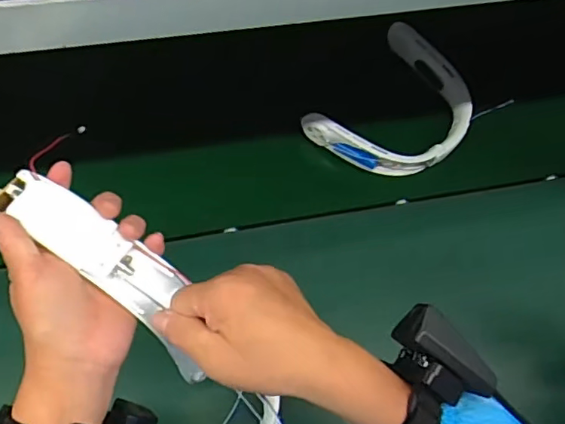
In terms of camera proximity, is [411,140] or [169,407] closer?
[169,407]

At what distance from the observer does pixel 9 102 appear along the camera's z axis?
79.7 cm

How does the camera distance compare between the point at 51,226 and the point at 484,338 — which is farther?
the point at 484,338

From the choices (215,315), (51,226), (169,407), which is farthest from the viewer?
(169,407)

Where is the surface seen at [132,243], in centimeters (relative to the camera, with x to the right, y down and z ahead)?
(-10.8, 2.3, 39.6)

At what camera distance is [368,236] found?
0.831m

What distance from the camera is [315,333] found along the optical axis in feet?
1.123

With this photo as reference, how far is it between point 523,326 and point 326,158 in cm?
43.5

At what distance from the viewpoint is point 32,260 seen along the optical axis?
0.360 metres

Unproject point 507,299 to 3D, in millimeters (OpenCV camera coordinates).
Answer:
(378, 148, 919)

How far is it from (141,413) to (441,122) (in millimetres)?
635

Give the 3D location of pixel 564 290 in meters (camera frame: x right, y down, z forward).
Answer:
(0.451, 0.125, 0.873)

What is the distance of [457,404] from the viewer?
37.2 centimetres

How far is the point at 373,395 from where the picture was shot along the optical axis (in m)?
0.345

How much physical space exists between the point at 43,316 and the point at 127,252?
0.238 ft

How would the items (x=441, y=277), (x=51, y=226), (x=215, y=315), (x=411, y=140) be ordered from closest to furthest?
(x=215, y=315), (x=51, y=226), (x=411, y=140), (x=441, y=277)

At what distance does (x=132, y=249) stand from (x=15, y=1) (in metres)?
0.176

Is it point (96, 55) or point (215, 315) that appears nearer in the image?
point (215, 315)

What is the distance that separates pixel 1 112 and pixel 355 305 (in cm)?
60.4

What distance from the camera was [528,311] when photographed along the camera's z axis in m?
0.912

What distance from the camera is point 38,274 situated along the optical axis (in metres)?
0.354

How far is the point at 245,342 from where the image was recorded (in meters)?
0.328

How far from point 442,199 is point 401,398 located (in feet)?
1.802
